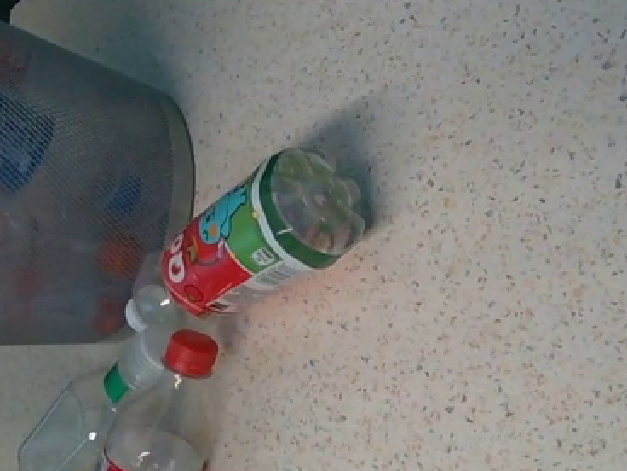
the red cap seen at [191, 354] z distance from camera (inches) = 15.5
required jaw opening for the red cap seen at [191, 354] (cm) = 2.8
